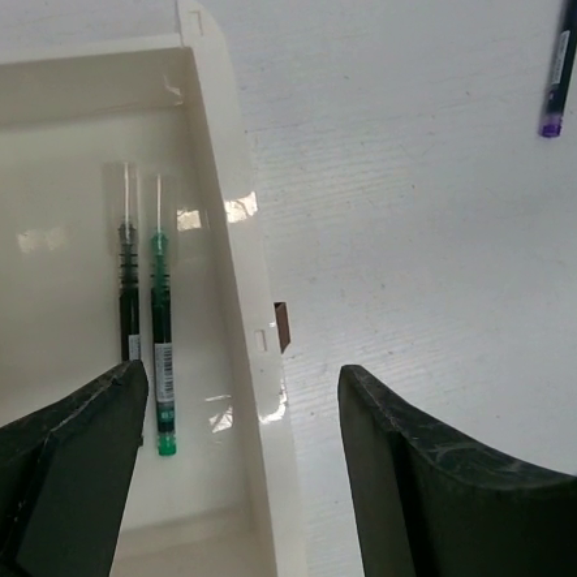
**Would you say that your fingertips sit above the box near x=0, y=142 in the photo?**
no

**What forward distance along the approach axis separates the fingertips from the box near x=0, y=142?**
roughly 0.143 metres

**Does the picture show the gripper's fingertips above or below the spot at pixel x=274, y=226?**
below

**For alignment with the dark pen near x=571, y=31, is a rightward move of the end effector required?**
yes

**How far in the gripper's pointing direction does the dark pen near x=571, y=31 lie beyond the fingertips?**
roughly 0.230 metres

